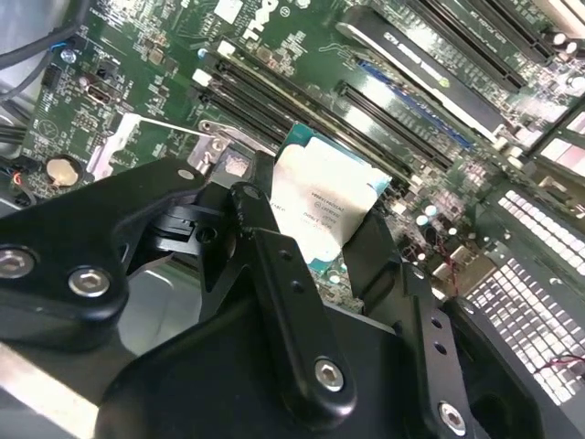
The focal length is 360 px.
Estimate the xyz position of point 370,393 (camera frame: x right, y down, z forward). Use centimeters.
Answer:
(1.6, 3.5, 7.2)

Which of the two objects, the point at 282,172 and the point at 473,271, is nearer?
the point at 282,172

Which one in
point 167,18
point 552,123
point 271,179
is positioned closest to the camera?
point 271,179

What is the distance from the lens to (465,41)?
8.31 inches

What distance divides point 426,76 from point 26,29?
23.6 cm

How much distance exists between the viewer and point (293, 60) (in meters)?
0.217

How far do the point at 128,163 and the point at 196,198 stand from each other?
0.167 meters

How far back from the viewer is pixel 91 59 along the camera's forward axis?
21.5 centimetres

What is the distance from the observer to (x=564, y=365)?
18.1cm

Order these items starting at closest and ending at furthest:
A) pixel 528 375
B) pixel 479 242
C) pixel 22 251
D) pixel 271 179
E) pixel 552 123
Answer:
pixel 22 251 → pixel 528 375 → pixel 271 179 → pixel 552 123 → pixel 479 242

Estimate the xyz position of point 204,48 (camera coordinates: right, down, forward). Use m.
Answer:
(-0.051, -0.100, 0.213)

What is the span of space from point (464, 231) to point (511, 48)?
0.124 m

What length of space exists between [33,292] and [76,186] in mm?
231

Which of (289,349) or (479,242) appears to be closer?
(289,349)

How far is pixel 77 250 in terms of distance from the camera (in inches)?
2.57

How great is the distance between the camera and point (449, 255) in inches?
10.54

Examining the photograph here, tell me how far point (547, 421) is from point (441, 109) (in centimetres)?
12.4

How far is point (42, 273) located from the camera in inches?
2.28

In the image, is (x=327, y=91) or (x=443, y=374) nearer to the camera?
(x=443, y=374)

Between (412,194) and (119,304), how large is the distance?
0.212 metres

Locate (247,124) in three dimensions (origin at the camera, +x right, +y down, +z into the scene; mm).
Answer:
(-28, -59, 231)

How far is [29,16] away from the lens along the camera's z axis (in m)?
0.215

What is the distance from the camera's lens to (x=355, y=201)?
14.6cm
